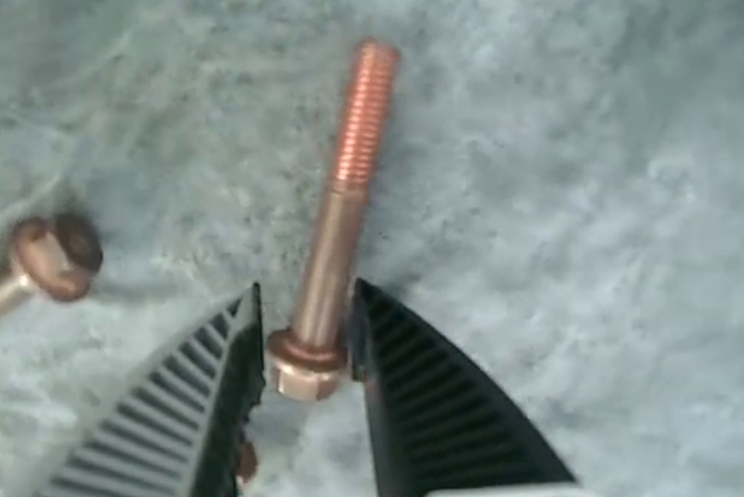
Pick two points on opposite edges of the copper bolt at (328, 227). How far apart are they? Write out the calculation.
Physical size: about 7.1 cm
Edges: (299, 399), (359, 45)
Size in the image = sqrt((359 - 299)^2 + (399 - 45)^2) = 359 px
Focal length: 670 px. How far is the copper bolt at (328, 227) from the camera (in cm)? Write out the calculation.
Distance = focal length * physical size / size in the image = 670 * 7.1 / 359 = 13.3 cm
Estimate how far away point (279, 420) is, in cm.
15.9
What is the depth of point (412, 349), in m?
0.11
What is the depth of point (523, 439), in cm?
8.9
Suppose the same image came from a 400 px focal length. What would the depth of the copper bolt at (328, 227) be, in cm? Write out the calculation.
Distance = focal length * physical size / size in the image = 400 * 7.1 / 359 = 7.9 cm
